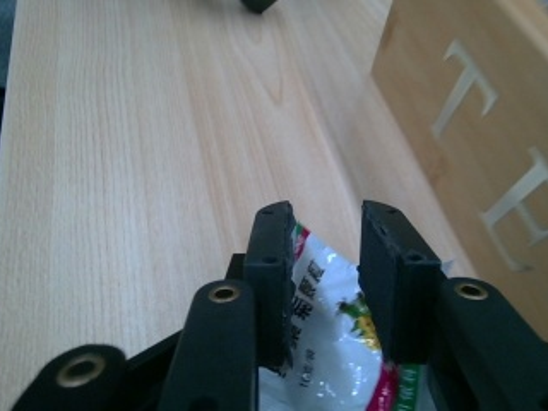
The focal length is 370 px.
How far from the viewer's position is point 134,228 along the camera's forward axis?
14.8 centimetres

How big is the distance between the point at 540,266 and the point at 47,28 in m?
0.257

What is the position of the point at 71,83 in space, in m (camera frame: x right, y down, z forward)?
(-0.099, -0.060, 0.188)

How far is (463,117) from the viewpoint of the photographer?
0.134 meters

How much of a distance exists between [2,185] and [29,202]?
0.051ft

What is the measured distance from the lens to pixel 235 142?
0.172 meters

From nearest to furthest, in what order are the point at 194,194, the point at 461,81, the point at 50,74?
the point at 461,81 < the point at 194,194 < the point at 50,74

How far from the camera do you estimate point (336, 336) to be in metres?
0.119

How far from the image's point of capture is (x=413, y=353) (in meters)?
0.077

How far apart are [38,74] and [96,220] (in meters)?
0.094

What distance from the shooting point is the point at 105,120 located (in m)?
0.176

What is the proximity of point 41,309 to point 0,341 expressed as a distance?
14mm

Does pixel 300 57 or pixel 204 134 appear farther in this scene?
pixel 300 57

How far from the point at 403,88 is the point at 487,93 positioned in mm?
55

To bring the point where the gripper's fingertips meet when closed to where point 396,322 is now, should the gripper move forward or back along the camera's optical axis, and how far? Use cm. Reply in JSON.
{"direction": "back", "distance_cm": 3.6}

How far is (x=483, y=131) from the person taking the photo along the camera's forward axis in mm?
125

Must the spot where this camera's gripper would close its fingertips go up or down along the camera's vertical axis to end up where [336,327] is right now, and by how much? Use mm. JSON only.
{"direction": "down", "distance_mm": 33}

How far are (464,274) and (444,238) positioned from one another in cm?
1.6

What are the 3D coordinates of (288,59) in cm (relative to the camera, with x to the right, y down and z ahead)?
(0.8, -8.0, 20.4)

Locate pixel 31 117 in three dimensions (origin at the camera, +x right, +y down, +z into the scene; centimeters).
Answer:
(-11.0, -4.0, 17.6)

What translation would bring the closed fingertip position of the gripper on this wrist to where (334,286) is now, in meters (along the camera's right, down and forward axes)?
(0.006, 0.021, 0.015)

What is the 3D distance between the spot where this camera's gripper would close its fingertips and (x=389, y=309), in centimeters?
3.9

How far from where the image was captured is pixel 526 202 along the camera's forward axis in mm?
112

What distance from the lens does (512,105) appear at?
0.111 metres

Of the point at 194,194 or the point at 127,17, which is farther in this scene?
the point at 127,17

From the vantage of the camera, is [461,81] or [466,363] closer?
[466,363]

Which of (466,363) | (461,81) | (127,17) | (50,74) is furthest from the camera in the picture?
(127,17)
